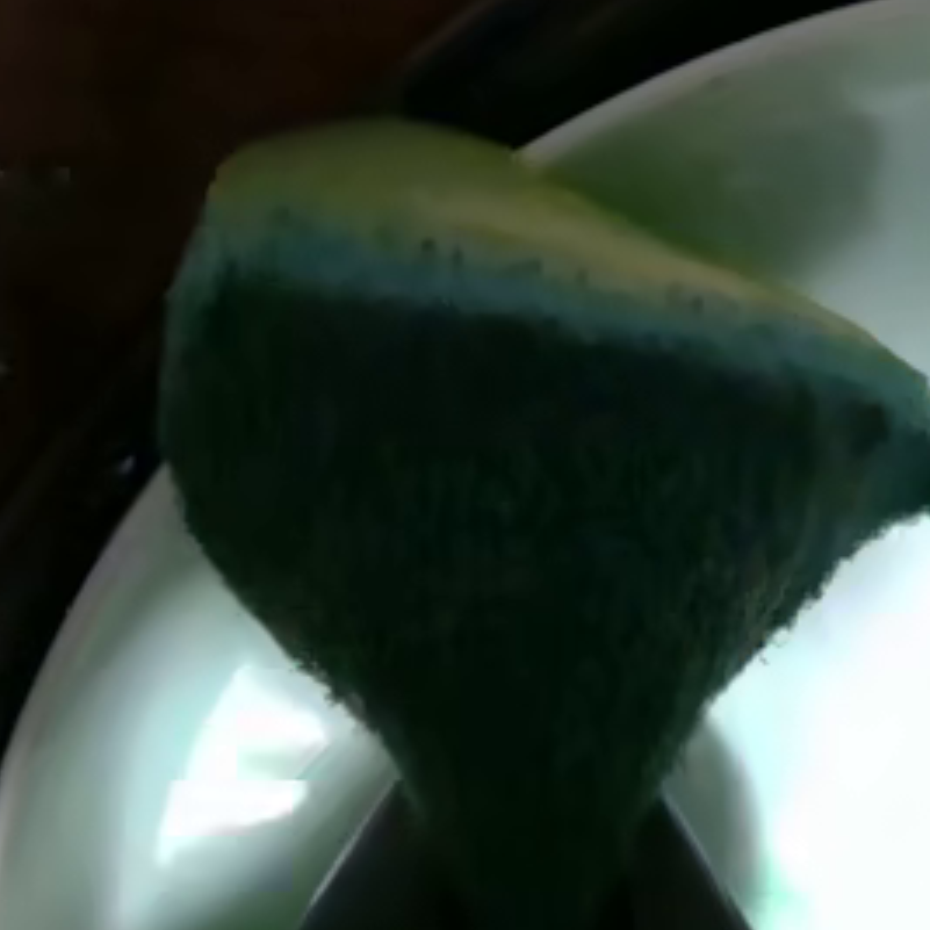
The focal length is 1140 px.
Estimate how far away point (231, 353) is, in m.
0.072
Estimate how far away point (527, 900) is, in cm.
7.3
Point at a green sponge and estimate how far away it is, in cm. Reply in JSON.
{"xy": [541, 451], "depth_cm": 7.0}
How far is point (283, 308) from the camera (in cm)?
7.1
